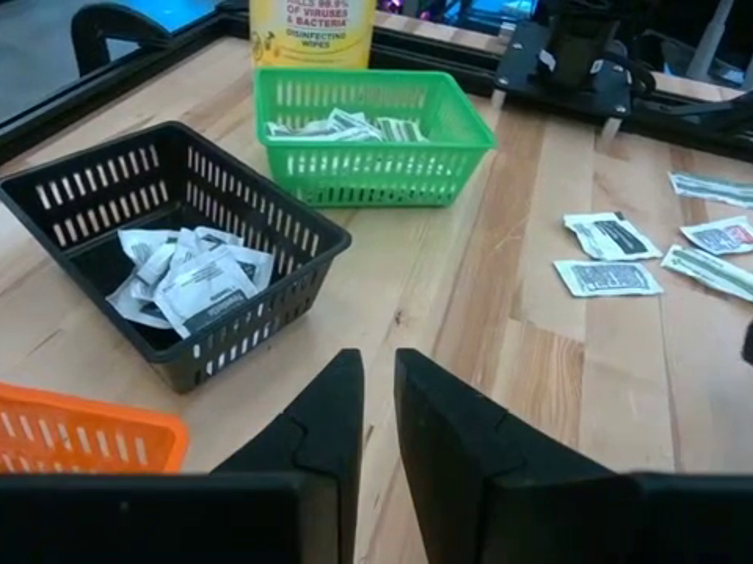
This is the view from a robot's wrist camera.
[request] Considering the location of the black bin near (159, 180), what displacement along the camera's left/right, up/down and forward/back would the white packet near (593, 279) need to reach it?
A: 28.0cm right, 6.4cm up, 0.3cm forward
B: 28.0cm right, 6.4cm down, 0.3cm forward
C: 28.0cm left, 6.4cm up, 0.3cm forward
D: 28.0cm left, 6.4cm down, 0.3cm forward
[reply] C: 28.0cm left, 6.4cm up, 0.3cm forward
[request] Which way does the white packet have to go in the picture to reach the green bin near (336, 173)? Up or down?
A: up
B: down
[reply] A: up
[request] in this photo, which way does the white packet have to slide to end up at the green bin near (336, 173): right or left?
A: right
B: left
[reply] B: left
